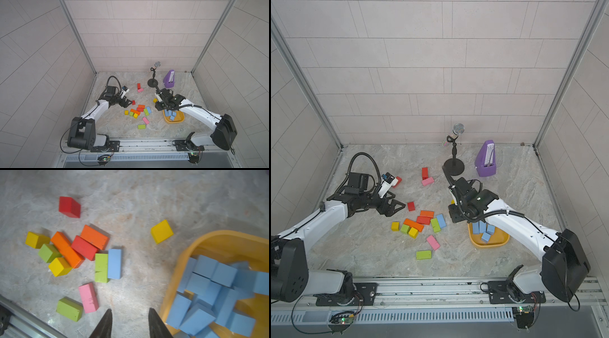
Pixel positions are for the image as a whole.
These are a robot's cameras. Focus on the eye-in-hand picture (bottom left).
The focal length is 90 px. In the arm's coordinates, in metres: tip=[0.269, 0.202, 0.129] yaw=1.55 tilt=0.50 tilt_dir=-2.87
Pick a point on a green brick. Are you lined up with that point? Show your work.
Green brick: at (101, 267)
Going straight down, the gripper lands at: (139, 283)
Offset right in the picture ≈ -0.085 m
Offset up in the picture ≈ 0.031 m
Picture right, in the arm's axes = (cos(yaw), sin(yaw)) = (cos(1.55), sin(1.55)) = (0.021, 1.000)
Picture up, in the arm's axes = (-sin(yaw), cos(yaw)) = (-1.000, 0.021)
Move = offset right × picture right + offset up × picture up = -0.085 × (0.021, 1.000) + 0.031 × (-1.000, 0.021) = (-0.033, -0.084) m
Goal = tip + move = (0.269, 0.202) + (-0.033, -0.084) = (0.236, 0.118) m
Distance to move = √((-0.033)² + (-0.084)²) = 0.090 m
Lined up (within 0.02 m)? 0.090 ≥ 0.02, so no
